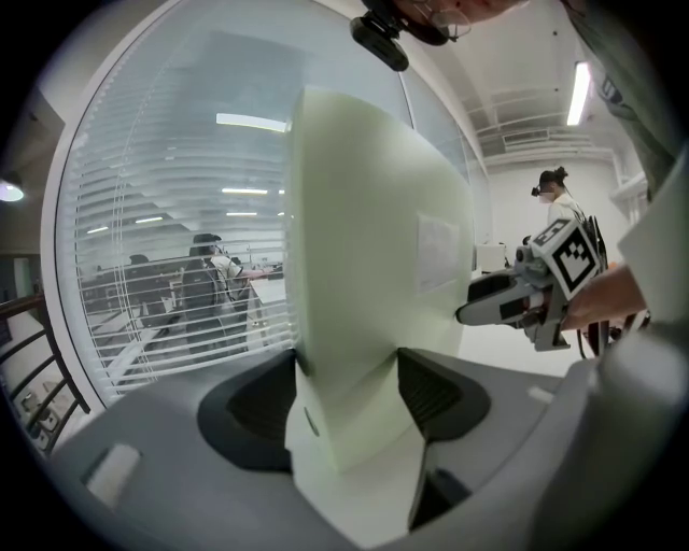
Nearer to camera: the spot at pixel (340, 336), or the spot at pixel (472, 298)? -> Of the spot at pixel (472, 298) and the spot at pixel (340, 336), the one nearer the lens is the spot at pixel (340, 336).
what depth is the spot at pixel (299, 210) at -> From where the picture was taken, the spot at pixel (299, 210) is about 2 inches away.
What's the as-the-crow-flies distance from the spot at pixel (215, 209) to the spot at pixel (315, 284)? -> Going straight from the spot at pixel (215, 209) to the spot at pixel (315, 284) covers 13 inches.
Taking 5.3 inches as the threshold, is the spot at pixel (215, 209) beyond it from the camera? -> Yes.
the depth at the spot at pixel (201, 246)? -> Relative to the camera, the spot at pixel (201, 246) sits at a depth of 10 inches.
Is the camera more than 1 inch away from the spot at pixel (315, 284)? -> Yes.
